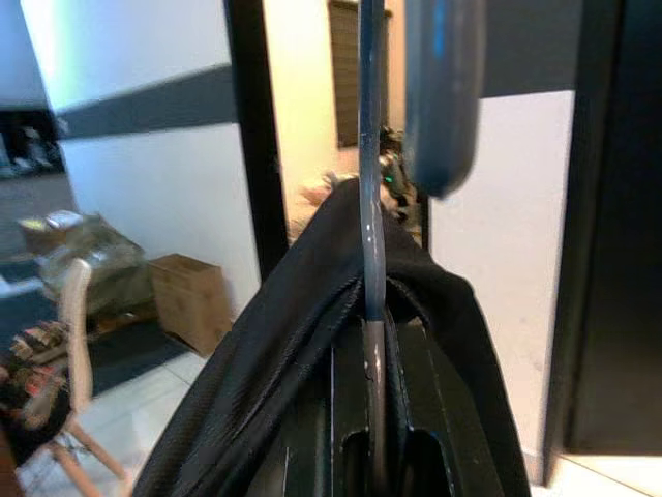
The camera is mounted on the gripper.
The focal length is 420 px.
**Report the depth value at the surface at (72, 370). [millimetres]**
~881 millimetres

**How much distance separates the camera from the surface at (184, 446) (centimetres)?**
~9.5 centimetres

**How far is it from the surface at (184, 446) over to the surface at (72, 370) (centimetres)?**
~96.4 centimetres

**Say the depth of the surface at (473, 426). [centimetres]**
~6.7 centimetres

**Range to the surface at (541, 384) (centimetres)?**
~95.5 centimetres

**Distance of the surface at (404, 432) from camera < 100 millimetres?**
yep

